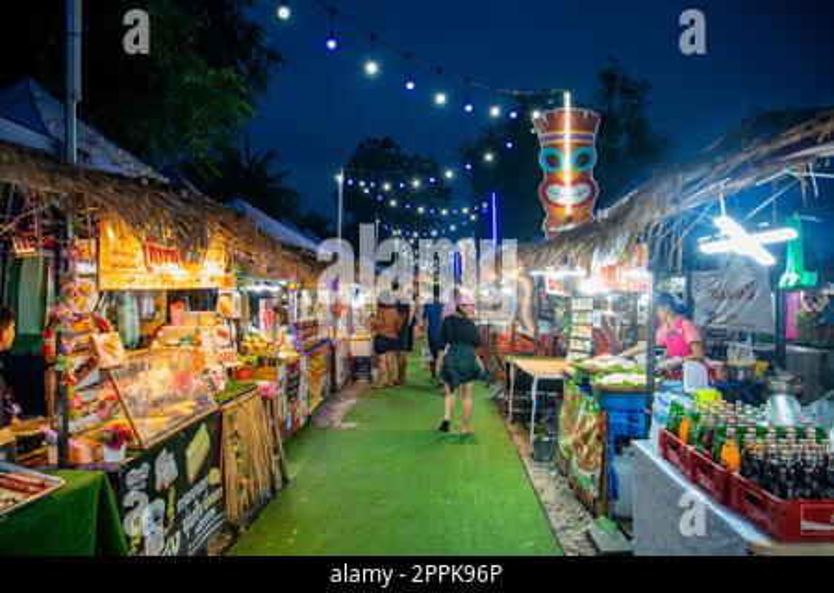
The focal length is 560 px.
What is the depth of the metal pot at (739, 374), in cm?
732.0
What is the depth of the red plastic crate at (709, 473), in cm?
315.5
